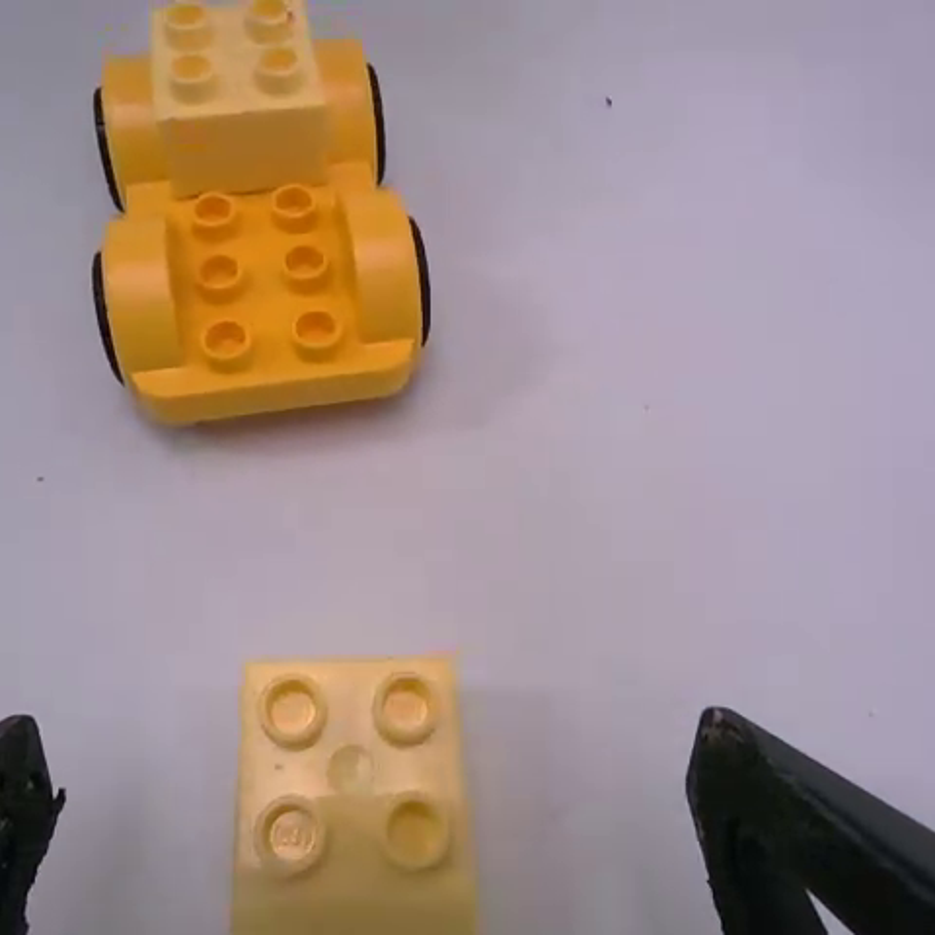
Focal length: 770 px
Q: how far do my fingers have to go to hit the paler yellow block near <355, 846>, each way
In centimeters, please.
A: left by 0.2, down by 1.3 and back by 0.3
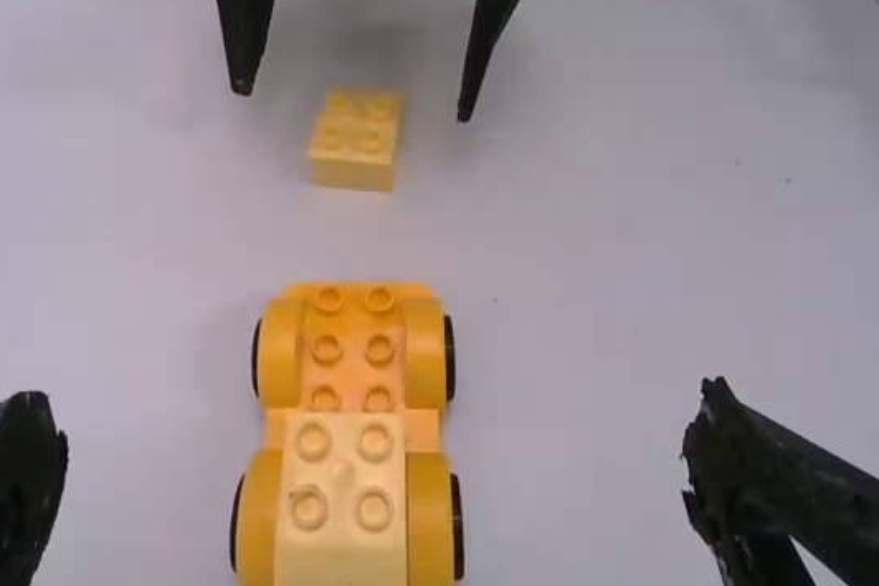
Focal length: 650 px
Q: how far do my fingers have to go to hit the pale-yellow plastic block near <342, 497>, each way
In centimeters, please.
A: left by 0.6, down by 6.5 and forward by 4.1
